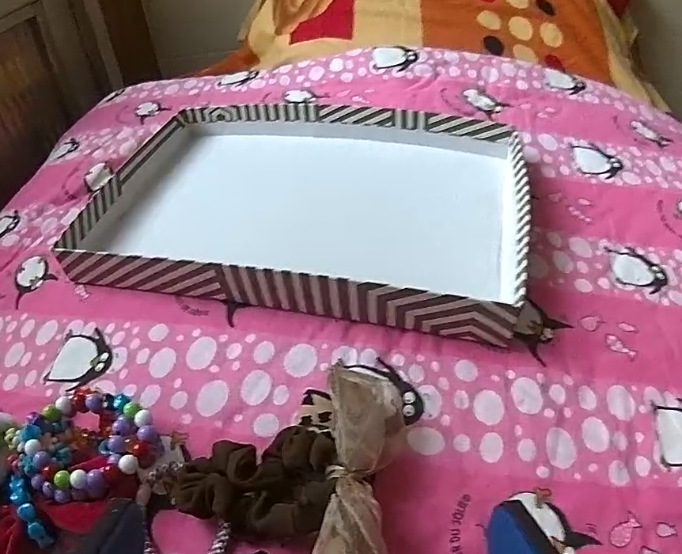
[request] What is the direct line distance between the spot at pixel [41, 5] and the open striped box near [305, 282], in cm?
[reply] 69.2 cm
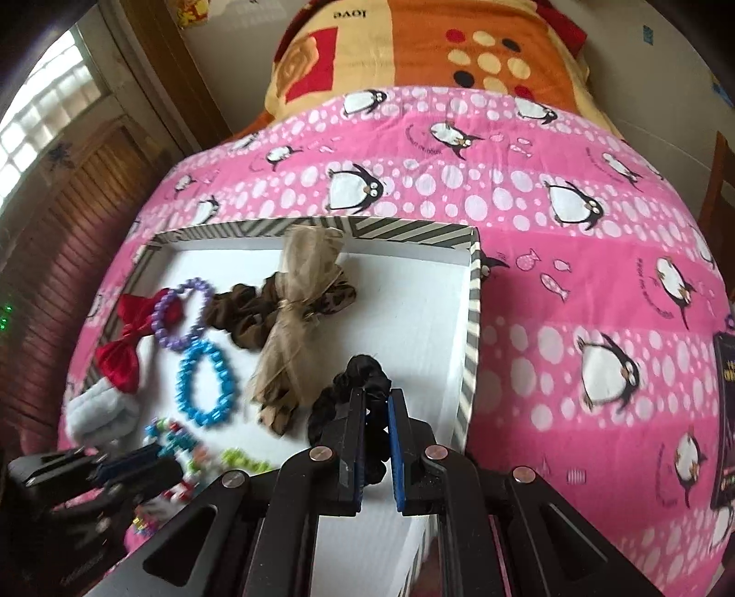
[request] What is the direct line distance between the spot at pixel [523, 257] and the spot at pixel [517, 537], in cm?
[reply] 17.5 cm
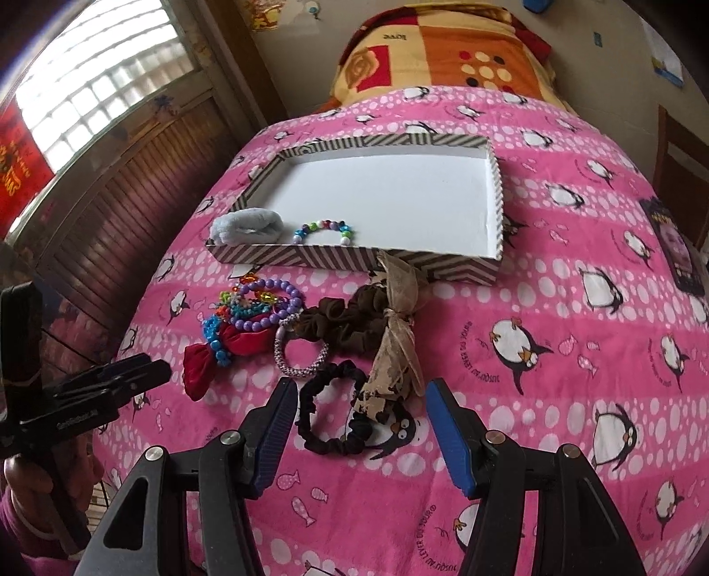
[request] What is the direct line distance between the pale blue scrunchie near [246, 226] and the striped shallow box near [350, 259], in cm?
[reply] 12.9 cm
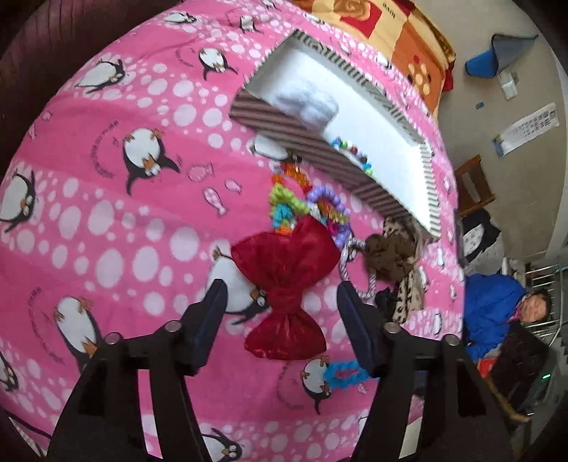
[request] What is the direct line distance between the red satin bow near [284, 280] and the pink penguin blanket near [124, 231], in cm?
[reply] 11.0 cm
